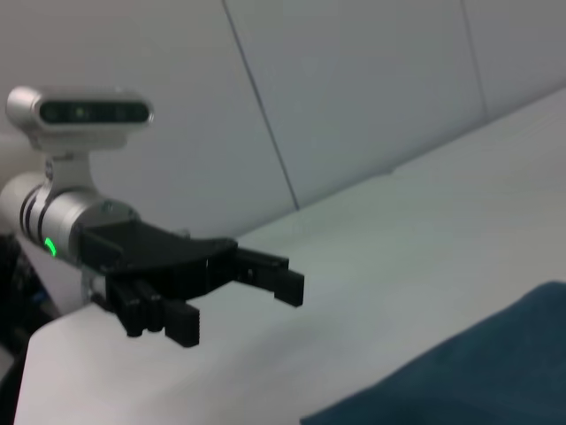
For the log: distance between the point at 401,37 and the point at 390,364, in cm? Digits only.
60.9
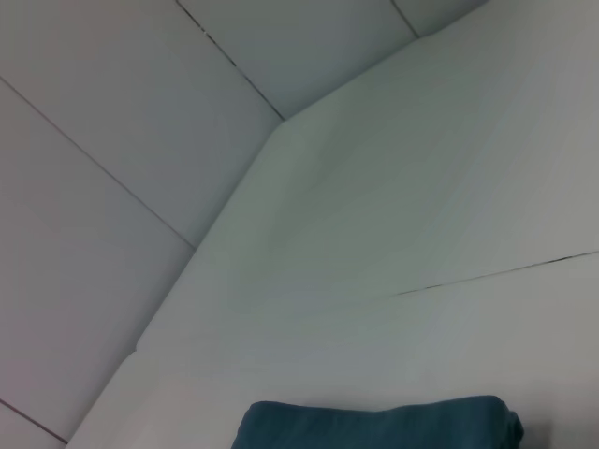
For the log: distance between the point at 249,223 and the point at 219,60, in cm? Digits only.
43.7
